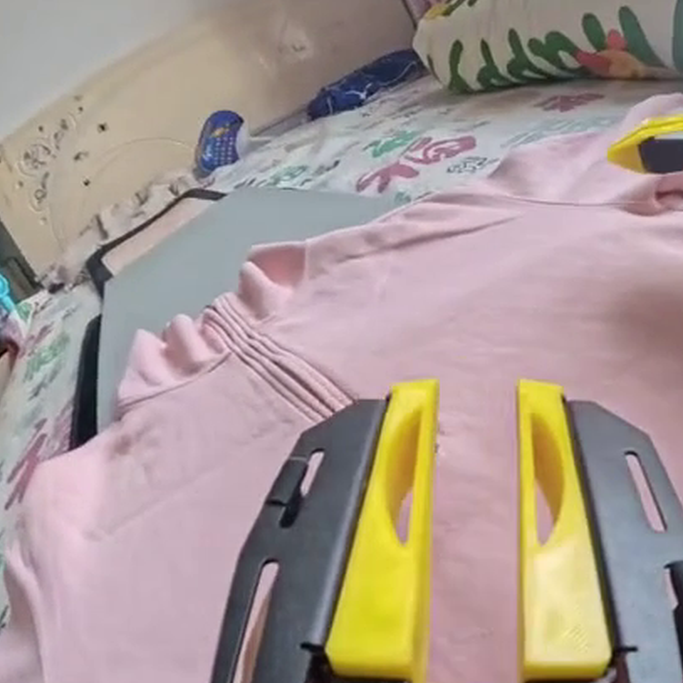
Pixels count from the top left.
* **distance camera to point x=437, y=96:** 112.5 centimetres
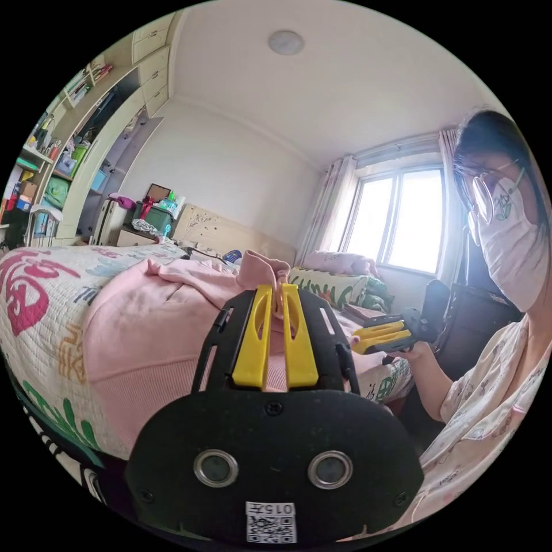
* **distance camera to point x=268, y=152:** 213.3 centimetres
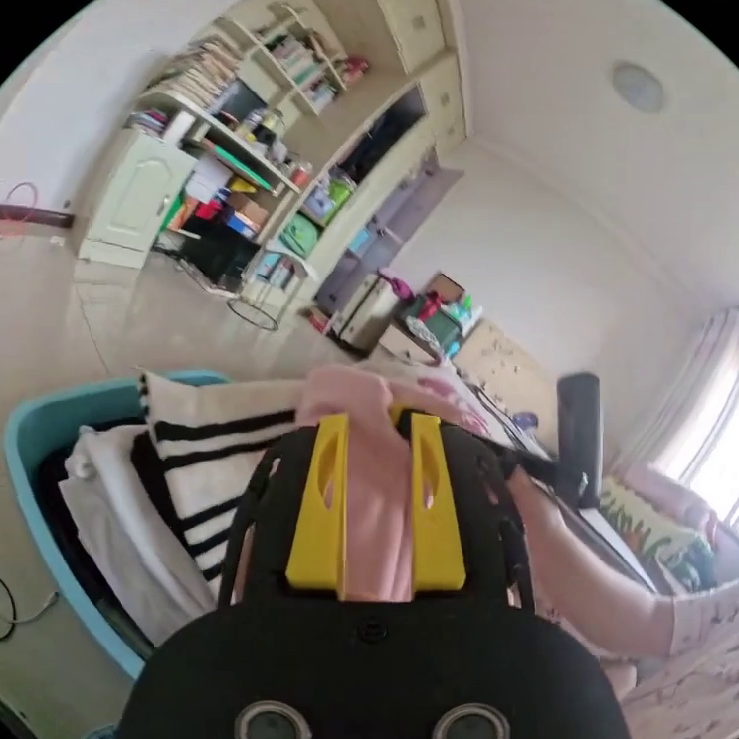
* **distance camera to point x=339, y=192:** 183.5 centimetres
